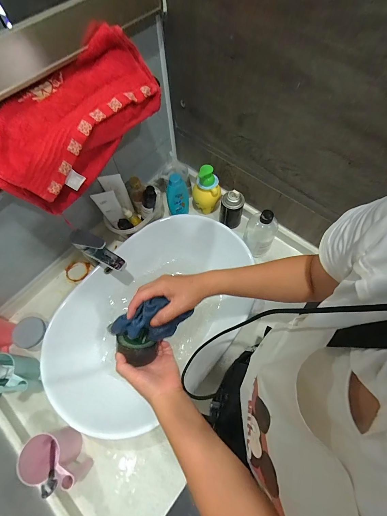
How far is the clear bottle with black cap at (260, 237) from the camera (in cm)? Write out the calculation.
Edges: (272, 211), (252, 255)
Real size ≈ 13.0 cm
Apparent size = √((272 − 252)² + (255 − 211)²) = 48 px
Focal length ≈ 240 px
Depth = focal length × real size ÷ apparent size = 240 × 13.0 ÷ 48 = 65.0 cm
